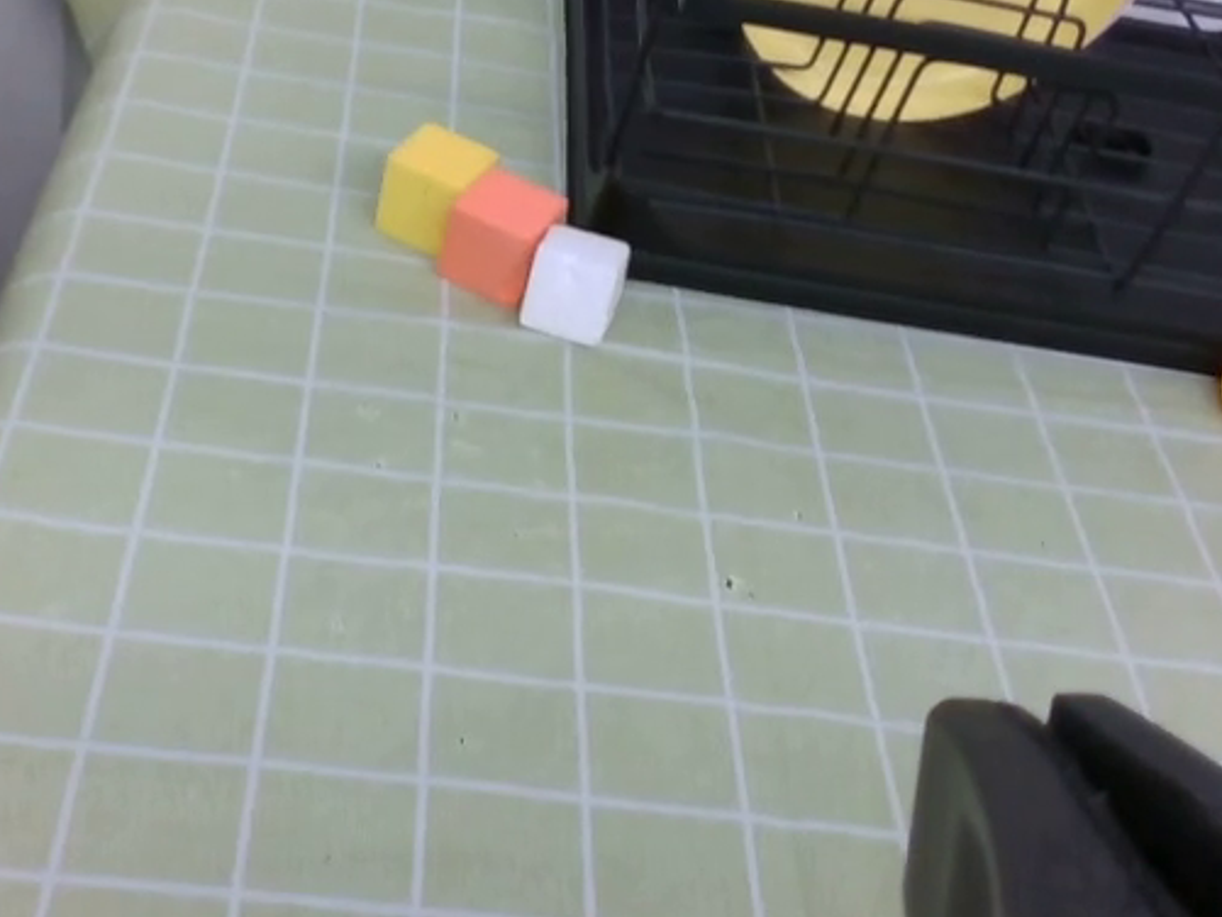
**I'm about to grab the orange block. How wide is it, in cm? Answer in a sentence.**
A grasp on the orange block requires a jaw opening of about 3.6 centimeters.

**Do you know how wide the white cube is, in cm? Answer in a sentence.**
The span of the white cube from edge to edge is 3.3 centimeters.

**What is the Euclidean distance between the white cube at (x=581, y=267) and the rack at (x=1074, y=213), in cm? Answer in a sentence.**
The actual distance between the white cube at (x=581, y=267) and the rack at (x=1074, y=213) is close to 24.2 centimeters.

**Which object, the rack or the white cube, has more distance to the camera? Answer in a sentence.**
Of the pair the rack and the white cube, the one farther out is the rack.

